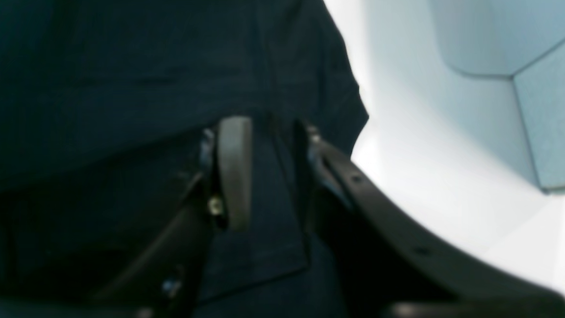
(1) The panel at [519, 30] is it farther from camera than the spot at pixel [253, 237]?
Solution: yep
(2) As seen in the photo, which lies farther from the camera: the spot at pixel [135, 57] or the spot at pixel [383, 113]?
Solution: spot at pixel [383, 113]
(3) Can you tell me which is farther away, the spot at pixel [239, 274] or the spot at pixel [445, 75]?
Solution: spot at pixel [445, 75]
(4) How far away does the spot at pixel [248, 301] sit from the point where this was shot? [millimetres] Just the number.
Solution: 176
